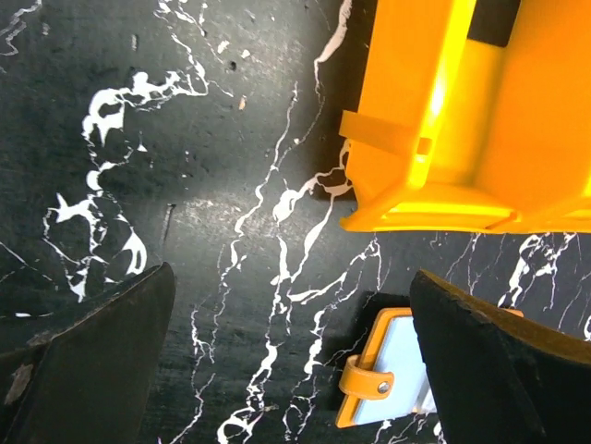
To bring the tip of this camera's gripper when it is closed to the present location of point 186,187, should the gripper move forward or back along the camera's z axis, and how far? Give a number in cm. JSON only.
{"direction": "forward", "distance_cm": 6.6}

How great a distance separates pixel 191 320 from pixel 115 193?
0.089 m

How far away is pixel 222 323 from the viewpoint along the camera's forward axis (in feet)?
0.823

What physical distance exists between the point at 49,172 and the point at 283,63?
0.129 meters

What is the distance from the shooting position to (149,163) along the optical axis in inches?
8.08

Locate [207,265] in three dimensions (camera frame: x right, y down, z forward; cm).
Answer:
(-5.2, 2.6, 23.5)

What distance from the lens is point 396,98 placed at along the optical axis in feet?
0.582

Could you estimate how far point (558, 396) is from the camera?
0.212 ft

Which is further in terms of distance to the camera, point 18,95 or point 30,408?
point 18,95

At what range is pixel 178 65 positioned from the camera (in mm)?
195

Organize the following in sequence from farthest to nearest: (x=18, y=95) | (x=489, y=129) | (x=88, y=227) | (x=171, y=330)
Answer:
(x=489, y=129)
(x=171, y=330)
(x=88, y=227)
(x=18, y=95)

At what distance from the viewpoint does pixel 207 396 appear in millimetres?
266

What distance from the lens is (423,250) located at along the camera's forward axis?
0.287m

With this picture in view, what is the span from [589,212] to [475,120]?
0.101 m

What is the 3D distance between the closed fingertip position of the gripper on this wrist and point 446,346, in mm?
61

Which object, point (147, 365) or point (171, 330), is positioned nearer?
point (147, 365)

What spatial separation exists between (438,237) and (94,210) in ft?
0.731

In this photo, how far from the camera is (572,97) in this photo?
8.40 inches

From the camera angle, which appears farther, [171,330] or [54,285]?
[171,330]

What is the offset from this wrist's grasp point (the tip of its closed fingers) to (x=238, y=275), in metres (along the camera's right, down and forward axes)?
(-0.032, 0.013, 0.095)

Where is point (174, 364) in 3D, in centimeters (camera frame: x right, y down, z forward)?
(-7.6, 9.0, 24.9)

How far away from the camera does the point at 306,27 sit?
20.9cm

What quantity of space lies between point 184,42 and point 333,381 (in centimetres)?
24.8

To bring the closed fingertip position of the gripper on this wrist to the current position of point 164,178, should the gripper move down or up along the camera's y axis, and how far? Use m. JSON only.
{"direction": "up", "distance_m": 0.042}

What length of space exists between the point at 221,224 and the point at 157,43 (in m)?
0.098

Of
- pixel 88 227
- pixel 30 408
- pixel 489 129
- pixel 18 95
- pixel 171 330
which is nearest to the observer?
pixel 30 408

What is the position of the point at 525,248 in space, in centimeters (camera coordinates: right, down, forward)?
(18.8, 2.2, 32.4)
